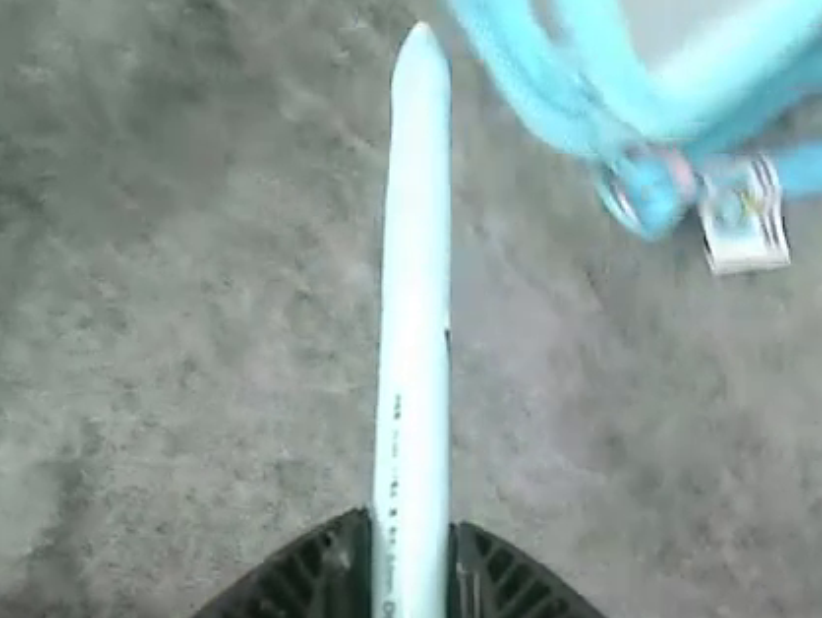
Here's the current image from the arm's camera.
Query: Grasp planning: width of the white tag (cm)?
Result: 2.4 centimeters.
